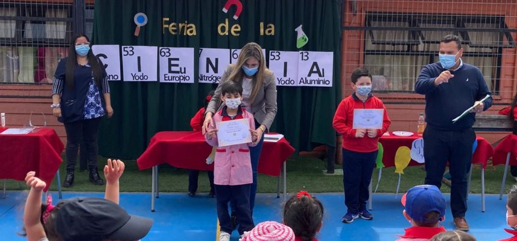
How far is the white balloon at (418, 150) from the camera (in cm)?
514.5
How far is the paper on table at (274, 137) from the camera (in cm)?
510.9
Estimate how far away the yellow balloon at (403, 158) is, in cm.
516.2
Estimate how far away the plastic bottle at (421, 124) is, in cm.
552.3
